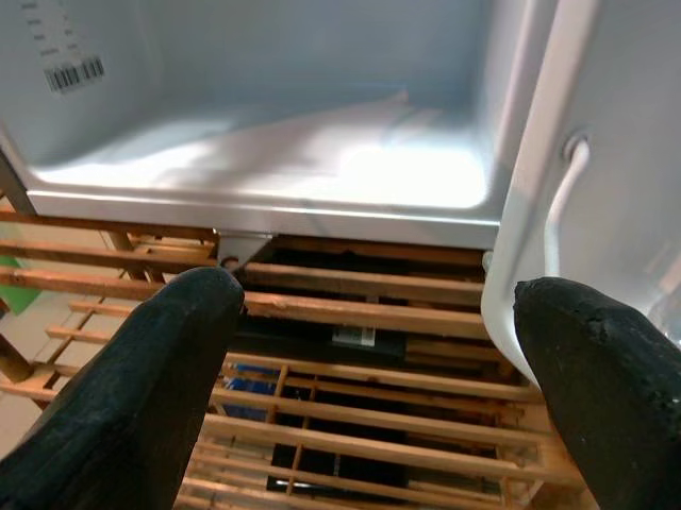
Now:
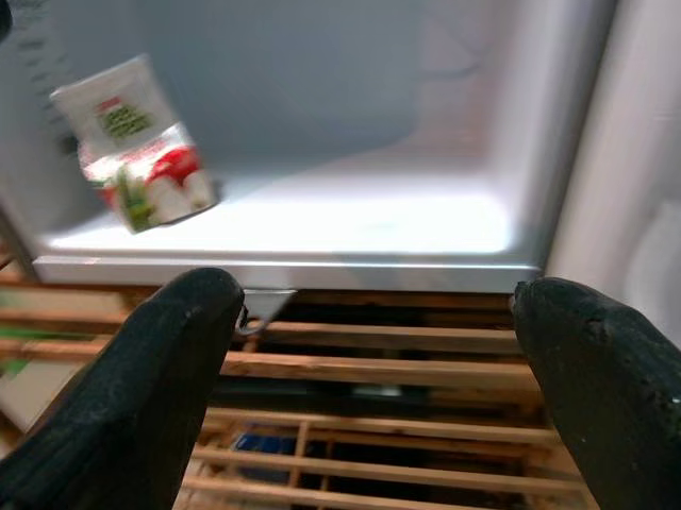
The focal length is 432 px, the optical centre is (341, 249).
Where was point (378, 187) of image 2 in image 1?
[365, 141]
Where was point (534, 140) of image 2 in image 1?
[511, 98]
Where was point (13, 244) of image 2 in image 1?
[8, 175]
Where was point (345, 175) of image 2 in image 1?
[334, 128]
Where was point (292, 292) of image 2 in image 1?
[271, 236]
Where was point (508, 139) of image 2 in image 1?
[492, 99]
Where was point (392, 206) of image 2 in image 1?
[375, 160]
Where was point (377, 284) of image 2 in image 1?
[353, 233]
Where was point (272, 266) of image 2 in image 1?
[254, 209]
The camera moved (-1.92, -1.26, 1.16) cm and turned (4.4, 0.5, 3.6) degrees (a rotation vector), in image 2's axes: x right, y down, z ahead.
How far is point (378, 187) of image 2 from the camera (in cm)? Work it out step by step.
Same point in image 1: (365, 141)
Lens distortion: small
Corrected for the turn = (365, 141) rotated by (-4.4, -0.5, -3.6) degrees = (355, 175)
Shift in x = 355 - 378 = -23 px
Pixels from centre = 355 - 341 = 14 px
Depth = (focal length * move right - pixels from centre * move ahead) / shift = (432 * (-1.92) - 14 * 1.16) / (-23) = (-829.44 - 16.24) / (-23) = -845.68 / (-23) = 36.8 cm
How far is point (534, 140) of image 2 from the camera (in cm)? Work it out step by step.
Same point in image 1: (511, 98)
Lens distortion: small
Corrected for the turn = (511, 98) rotated by (-4.4, -0.5, -3.6) degrees = (494, 125)
Shift in x = 494 - 534 = -40 px
Pixels from centre = 494 - 341 = 153 px
Depth = (focal length * move right - pixels from centre * move ahead) / shift = (432 * (-1.92) - 153 * 1.16) / (-40) = (-829.44 - 177.48) / (-40) = -1006.92 / (-40) = 25.2 cm
